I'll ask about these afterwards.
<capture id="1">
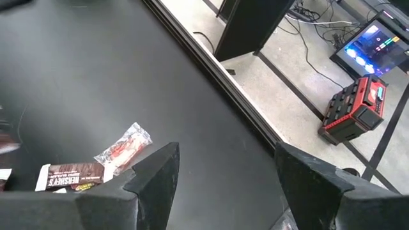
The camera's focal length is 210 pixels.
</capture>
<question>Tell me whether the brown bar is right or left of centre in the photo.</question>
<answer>left</answer>
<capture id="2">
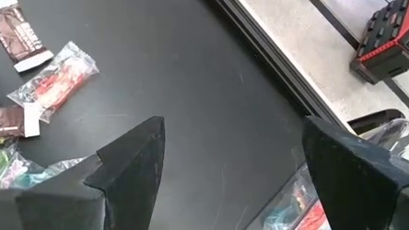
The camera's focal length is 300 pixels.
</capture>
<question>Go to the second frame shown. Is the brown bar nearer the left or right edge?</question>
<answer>left</answer>
